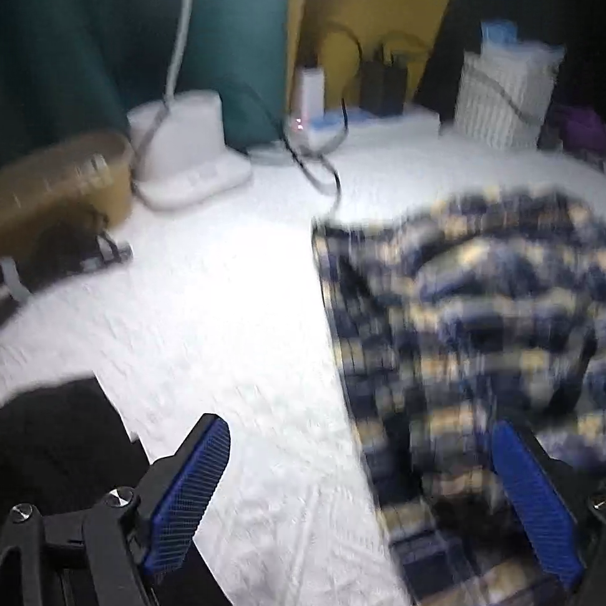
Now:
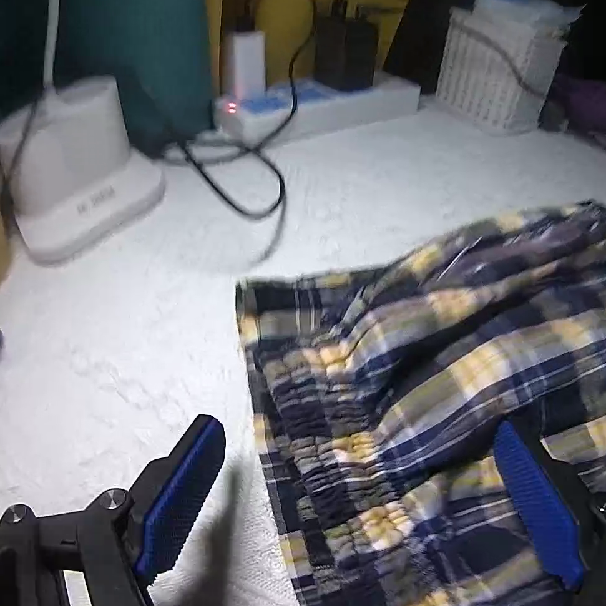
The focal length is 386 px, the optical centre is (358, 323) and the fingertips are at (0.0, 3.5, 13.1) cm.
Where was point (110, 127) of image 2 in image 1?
[215, 127]
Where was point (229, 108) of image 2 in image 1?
[297, 124]
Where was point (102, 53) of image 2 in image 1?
[207, 75]
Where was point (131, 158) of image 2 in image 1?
[227, 152]
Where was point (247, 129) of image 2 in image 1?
[311, 139]
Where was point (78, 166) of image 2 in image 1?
[191, 151]
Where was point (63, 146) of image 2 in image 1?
[181, 135]
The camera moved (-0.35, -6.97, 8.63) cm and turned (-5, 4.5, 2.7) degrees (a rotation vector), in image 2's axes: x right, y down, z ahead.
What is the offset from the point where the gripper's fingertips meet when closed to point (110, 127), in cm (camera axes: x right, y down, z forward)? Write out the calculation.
In image 1: (215, 127)
Lens distortion: too large to triangulate
Estimated depth: about 18.1 cm
Right of the camera: about -15.5 cm
Down from the camera: about -12.3 cm
Offset = (right, down, depth) - fingertips = (-15.5, -12.3, 18.1) - (0.0, 3.5, 13.1) = (-15.5, -15.8, 5.0) cm
If I closed now, would that point be between the fingertips? no
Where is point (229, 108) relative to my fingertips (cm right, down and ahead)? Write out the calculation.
In image 1: (297, 124)
Lens distortion: too large to triangulate
Estimated depth: about 24.3 cm
Right of the camera: about -9.6 cm
Down from the camera: about -16.0 cm
Offset = (right, down, depth) - fingertips = (-9.6, -16.0, 24.3) - (0.0, 3.5, 13.1) = (-9.6, -19.5, 11.2) cm
If I closed now, would that point be between the fingertips? no
